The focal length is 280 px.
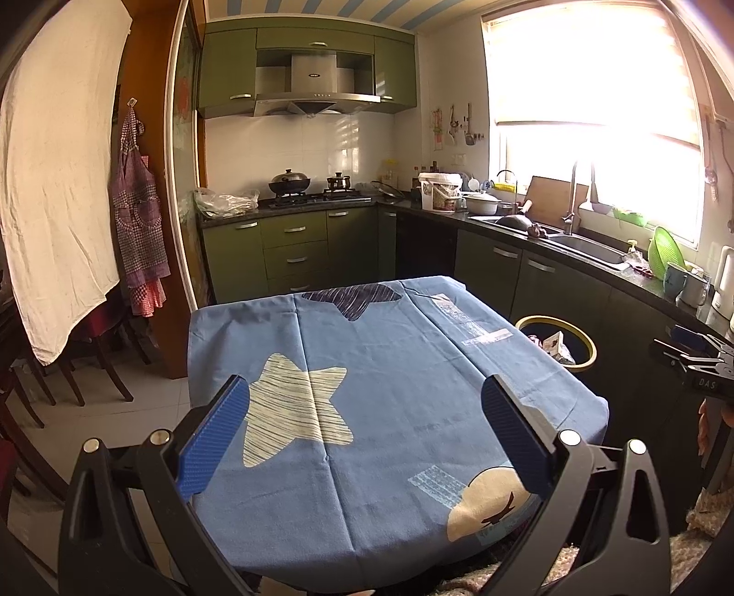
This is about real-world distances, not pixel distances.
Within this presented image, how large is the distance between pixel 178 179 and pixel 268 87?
128.6 centimetres

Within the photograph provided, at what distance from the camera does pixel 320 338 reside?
1.736 feet

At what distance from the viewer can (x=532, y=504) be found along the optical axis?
8.07 inches

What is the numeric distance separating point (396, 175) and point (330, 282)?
4.008 ft

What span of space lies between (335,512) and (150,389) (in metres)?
1.680

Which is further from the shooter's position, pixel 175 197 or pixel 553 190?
pixel 553 190

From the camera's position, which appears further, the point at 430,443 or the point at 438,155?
the point at 438,155

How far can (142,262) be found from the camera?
0.997 metres

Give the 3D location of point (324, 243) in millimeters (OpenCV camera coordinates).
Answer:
(-293, -414, 2004)

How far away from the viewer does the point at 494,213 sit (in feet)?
4.814

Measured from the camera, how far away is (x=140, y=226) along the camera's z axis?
0.950 meters

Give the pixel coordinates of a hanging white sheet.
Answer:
(60, 184)

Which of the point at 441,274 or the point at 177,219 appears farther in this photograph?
the point at 441,274

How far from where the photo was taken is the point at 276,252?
1891 mm

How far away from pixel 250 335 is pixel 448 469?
437 millimetres

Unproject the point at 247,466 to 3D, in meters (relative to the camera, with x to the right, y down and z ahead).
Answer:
(-0.141, 0.199, 0.274)

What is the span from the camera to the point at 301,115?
6.556 feet

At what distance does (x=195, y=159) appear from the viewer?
1.562 metres
